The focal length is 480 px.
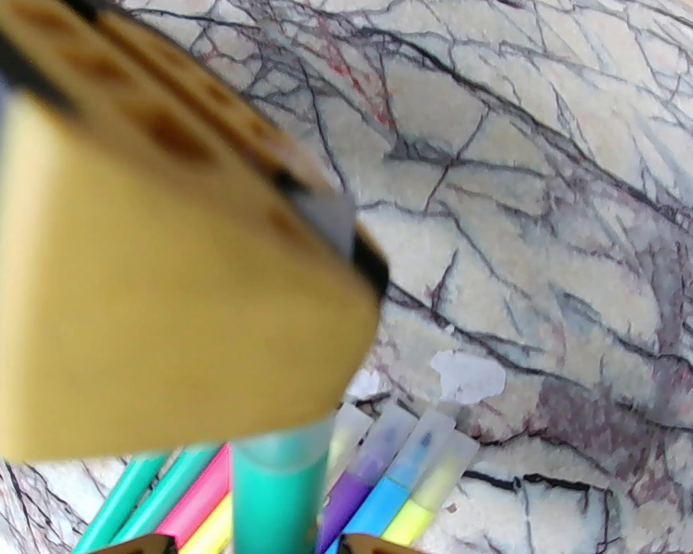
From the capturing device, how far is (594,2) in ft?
0.890

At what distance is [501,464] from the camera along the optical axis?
193mm

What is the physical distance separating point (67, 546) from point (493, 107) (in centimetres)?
35.5

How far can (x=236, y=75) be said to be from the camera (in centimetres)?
29.4

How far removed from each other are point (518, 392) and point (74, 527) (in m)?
0.247

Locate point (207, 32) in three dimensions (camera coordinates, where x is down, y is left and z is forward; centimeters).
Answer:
(-18.9, 9.9, 31.8)

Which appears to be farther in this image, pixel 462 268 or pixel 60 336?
pixel 462 268

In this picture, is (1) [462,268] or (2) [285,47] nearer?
(1) [462,268]

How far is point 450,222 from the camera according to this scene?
234 mm

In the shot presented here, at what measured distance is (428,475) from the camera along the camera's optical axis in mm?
186

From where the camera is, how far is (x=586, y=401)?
0.638 feet

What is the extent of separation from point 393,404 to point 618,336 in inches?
4.63

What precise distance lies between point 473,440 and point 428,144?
0.153 m

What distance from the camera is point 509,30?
0.889 ft

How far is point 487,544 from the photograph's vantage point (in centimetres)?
18.1

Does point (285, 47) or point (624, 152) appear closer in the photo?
point (624, 152)

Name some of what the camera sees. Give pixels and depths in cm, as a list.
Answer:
- green pen [276, 504]: 7.0 cm

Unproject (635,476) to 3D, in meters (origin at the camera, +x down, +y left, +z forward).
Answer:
(0.092, -0.145, 0.177)
